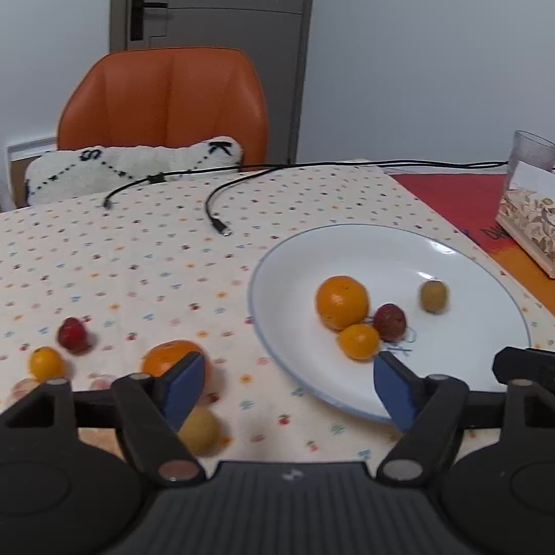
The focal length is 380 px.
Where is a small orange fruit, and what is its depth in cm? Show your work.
Pixel: (342, 299)
Edges: (317, 312), (366, 290)
Apparent size = sqrt((366 - 317)^2 + (312 - 290)^2) = 54 px
Real size ≈ 3.7 cm
Depth = focal length * real size / apparent size = 380 * 3.7 / 54 = 26.0 cm
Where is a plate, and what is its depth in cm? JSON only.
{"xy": [459, 341], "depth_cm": 27.4}
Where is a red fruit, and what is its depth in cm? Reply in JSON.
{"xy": [71, 336], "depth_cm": 22.8}
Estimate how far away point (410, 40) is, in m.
1.020
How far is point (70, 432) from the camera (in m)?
0.065
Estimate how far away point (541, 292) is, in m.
0.356
